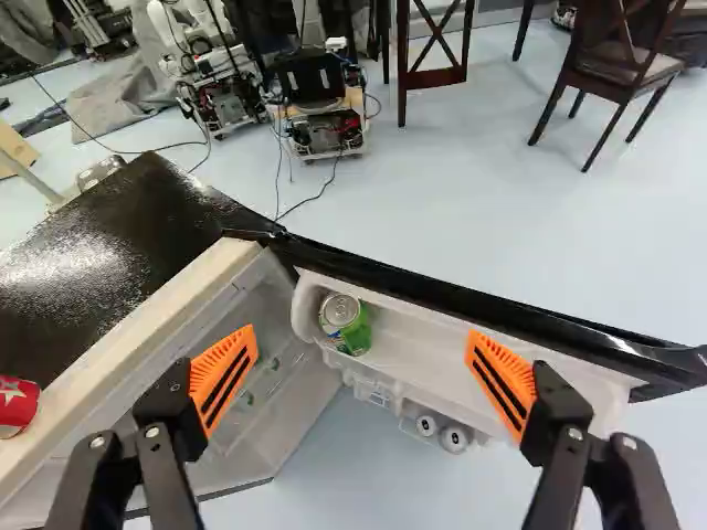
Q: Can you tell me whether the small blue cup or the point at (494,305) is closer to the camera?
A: I can't tell, because I don't see any small blue cup.
